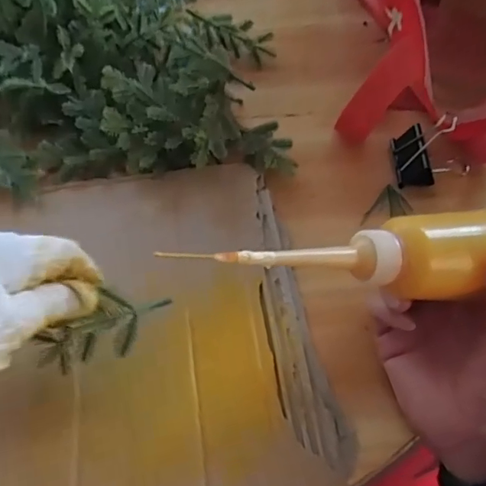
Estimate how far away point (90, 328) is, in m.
0.28
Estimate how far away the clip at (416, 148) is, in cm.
40.9
